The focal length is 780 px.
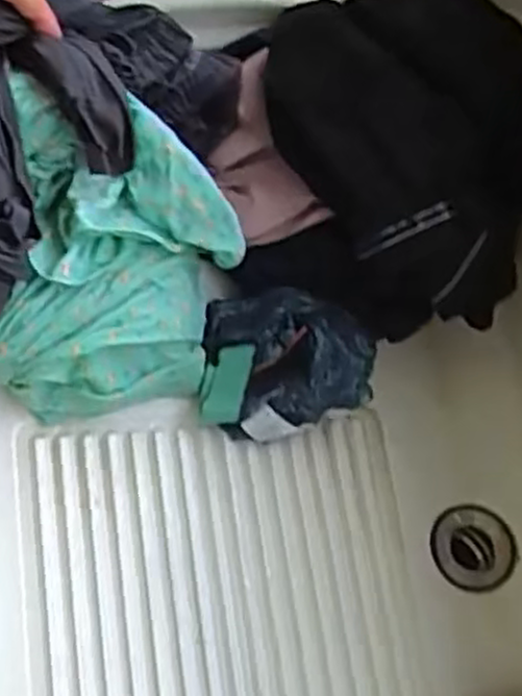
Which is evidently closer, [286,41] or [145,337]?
[145,337]

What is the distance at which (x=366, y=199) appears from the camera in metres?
0.552

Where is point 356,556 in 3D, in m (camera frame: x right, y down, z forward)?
(0.071, 0.156, 0.578)

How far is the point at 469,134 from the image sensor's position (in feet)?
1.743

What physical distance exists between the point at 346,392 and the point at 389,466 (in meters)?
0.100

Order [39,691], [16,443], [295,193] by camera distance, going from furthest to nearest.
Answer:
[295,193] > [16,443] > [39,691]

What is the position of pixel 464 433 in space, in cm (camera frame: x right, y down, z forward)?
(15.4, 6.7, 61.5)

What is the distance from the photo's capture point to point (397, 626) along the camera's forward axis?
0.565 metres

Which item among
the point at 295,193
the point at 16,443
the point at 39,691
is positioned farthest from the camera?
the point at 295,193

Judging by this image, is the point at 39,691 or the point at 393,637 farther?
the point at 393,637

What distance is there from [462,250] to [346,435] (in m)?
0.158

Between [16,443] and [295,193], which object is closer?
[16,443]

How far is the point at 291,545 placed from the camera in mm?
557

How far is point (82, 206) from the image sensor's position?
48.7 cm

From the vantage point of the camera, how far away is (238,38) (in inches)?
25.16

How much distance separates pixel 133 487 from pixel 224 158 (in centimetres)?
24.9

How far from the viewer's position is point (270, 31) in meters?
0.617

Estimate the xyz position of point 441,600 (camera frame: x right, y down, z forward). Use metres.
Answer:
(0.134, 0.189, 0.583)

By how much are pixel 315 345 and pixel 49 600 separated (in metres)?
0.253

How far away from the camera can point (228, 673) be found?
509 millimetres

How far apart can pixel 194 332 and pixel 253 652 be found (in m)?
0.225

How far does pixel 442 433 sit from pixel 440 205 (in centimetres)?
17.9

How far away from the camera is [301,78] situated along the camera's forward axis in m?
0.573
